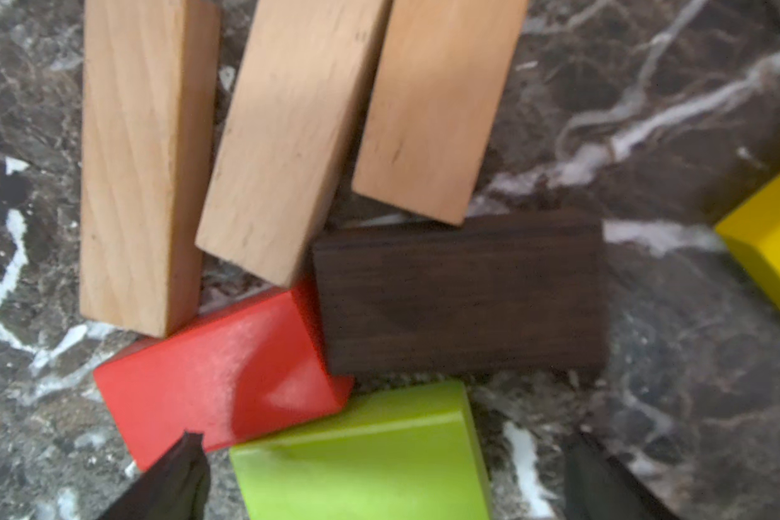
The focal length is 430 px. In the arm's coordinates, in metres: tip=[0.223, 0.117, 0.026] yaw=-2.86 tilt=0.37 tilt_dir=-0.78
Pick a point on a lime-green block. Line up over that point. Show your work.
Lime-green block: at (364, 473)
Spot straight below the gripper: (387, 450)
Offset right in the picture ≈ -0.006 m
Offset up in the picture ≈ -0.007 m
Picture right, in the arm's axes = (cos(yaw), sin(yaw)) = (cos(-2.86), sin(-2.86)) = (-0.961, -0.278)
Picture up, in the arm's axes = (-sin(yaw), cos(yaw)) = (0.278, -0.961)
Move = offset right * picture right + offset up * picture up = -0.006 * (-0.961, -0.278) + (-0.007) * (0.278, -0.961) = (0.004, 0.008) m
New position = tip + move = (0.223, 0.117) + (0.004, 0.008) = (0.227, 0.125) m
Distance to move = sqrt(0.004^2 + 0.008^2) = 0.009 m
Already lined up (within 0.02 m)? 0.009 < 0.02, so yes
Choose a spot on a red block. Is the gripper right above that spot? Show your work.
Red block: at (221, 373)
Spot straight below the gripper: (387, 450)
Offset right in the picture ≈ -0.041 m
Offset up in the picture ≈ 0.014 m
Picture right, in the arm's axes = (cos(yaw), sin(yaw)) = (cos(-2.86), sin(-2.86)) = (-0.961, -0.278)
Picture up, in the arm's axes = (-sin(yaw), cos(yaw)) = (0.278, -0.961)
Move = offset right * picture right + offset up * picture up = -0.041 * (-0.961, -0.278) + 0.014 * (0.278, -0.961) = (0.043, -0.002) m
New position = tip + move = (0.223, 0.117) + (0.043, -0.002) = (0.266, 0.115) m
Distance to move = sqrt(0.043^2 + (-0.002)^2) = 0.043 m
Lined up (within 0.02 m)? 0.043 >= 0.02, so no
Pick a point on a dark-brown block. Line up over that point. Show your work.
Dark-brown block: at (464, 292)
Spot straight below the gripper: (387, 450)
Offset right in the picture ≈ 0.016 m
Offset up in the picture ≈ 0.036 m
Picture right, in the arm's axes = (cos(yaw), sin(yaw)) = (cos(-2.86), sin(-2.86)) = (-0.961, -0.278)
Picture up, in the arm's axes = (-sin(yaw), cos(yaw)) = (0.278, -0.961)
Move = offset right * picture right + offset up * picture up = 0.016 * (-0.961, -0.278) + 0.036 * (0.278, -0.961) = (-0.005, -0.039) m
New position = tip + move = (0.223, 0.117) + (-0.005, -0.039) = (0.218, 0.078) m
Distance to move = sqrt((-0.005)^2 + (-0.039)^2) = 0.039 m
Already lined up (within 0.02 m)? 0.039 >= 0.02, so no
